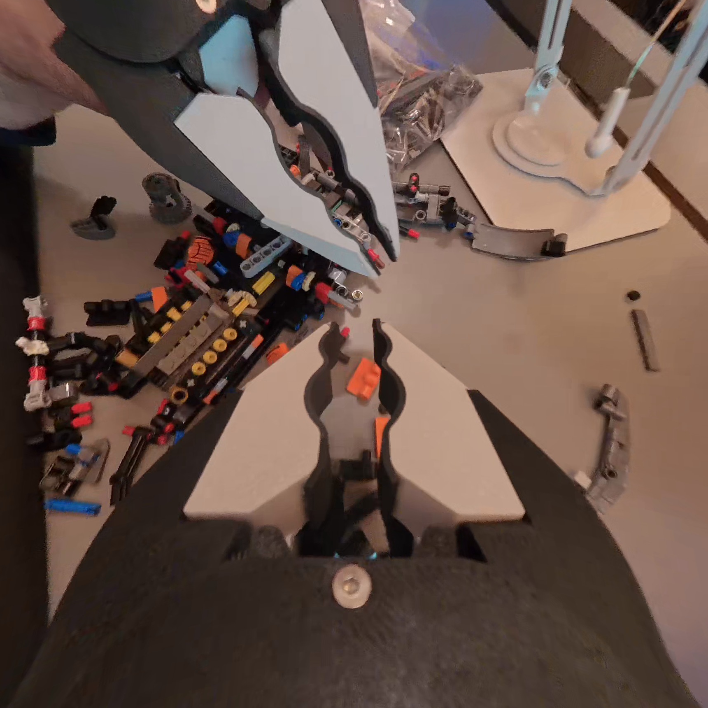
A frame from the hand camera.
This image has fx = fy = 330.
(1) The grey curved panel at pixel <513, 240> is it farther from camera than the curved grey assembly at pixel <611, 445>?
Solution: yep
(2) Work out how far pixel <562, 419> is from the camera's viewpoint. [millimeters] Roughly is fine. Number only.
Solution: 209
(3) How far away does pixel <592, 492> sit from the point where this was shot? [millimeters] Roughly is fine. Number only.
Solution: 185
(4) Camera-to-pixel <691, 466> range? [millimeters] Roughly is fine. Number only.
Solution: 203
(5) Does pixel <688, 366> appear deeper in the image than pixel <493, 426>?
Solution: yep
